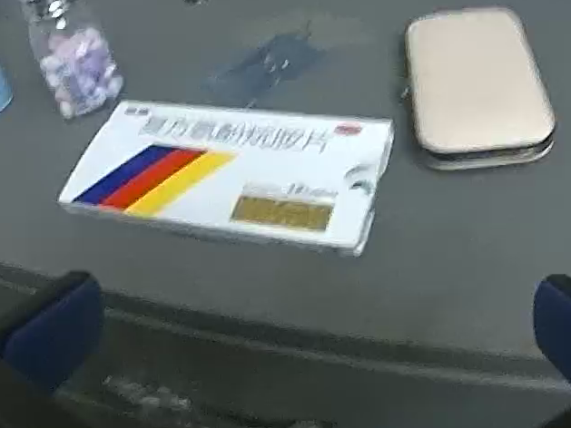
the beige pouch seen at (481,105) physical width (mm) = 60
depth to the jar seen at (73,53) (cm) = 32.9
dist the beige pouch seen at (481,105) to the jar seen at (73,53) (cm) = 20.2
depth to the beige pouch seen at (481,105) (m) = 0.287
